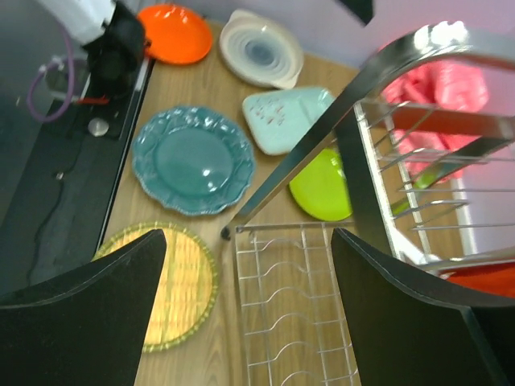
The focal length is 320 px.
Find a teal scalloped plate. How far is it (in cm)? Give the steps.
Location: (194, 164)
Opposite edges: (141, 131), (245, 190)
Apparent span = √((245 - 141)² + (190 - 131)²) = 120 px
Actual span ≈ 19.9 cm
Distance = focal length · actual span / apparent span = 320 · 19.9 / 120 = 53.1 cm
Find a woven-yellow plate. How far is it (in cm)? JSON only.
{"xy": [187, 293], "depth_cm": 45.9}
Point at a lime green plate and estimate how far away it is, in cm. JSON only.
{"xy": [319, 188], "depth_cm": 61.0}
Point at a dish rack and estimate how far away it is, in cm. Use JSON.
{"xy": [298, 343], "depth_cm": 49.3}
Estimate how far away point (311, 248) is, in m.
0.558
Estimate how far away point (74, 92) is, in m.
0.524
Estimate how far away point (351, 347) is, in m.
0.516
